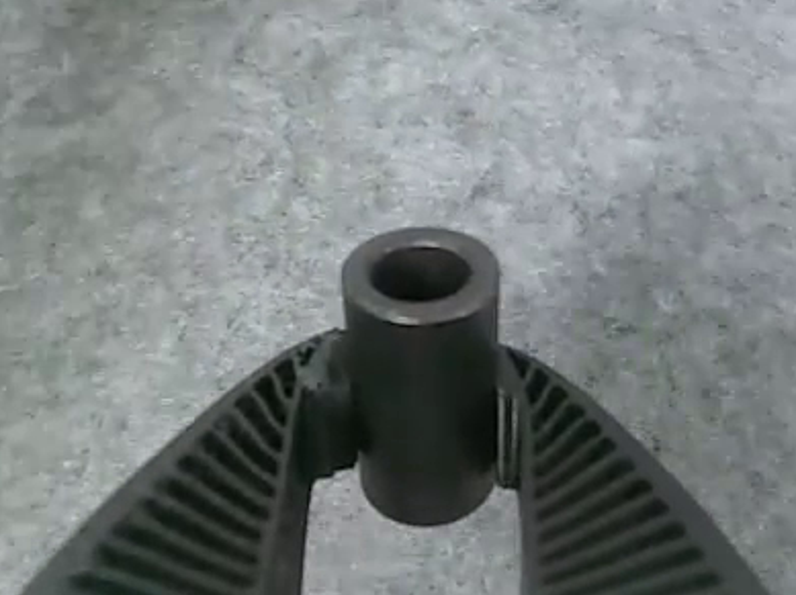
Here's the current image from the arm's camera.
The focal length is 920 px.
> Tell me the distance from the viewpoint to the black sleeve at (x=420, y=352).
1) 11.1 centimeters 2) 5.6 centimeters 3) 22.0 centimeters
1)
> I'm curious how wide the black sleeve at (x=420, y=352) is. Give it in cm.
1.9 centimeters
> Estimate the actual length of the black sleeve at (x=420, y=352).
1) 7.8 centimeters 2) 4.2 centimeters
2)
